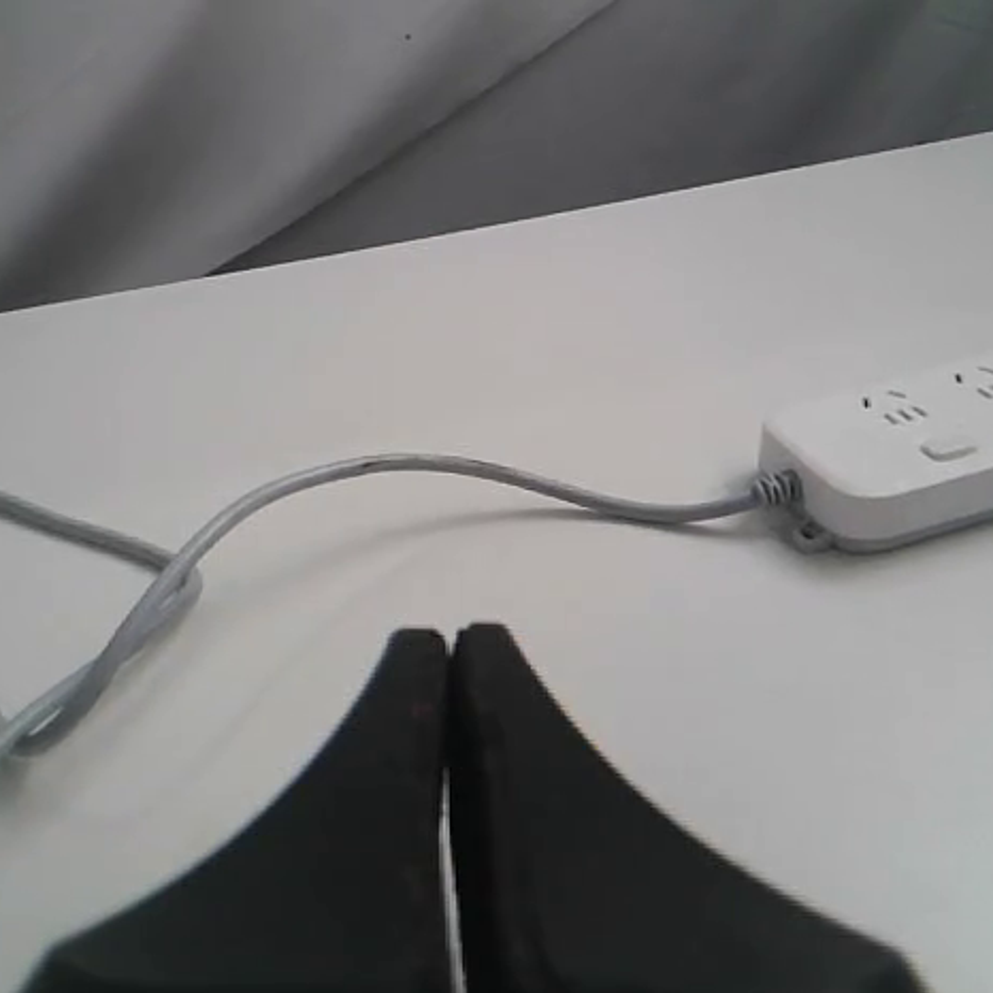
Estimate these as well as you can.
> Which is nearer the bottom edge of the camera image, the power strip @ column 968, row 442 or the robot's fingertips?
the robot's fingertips
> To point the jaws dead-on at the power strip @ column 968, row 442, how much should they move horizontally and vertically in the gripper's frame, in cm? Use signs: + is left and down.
[-18.5, 5.2]
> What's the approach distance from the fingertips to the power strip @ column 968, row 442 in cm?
25.3
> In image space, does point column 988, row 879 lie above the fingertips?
no
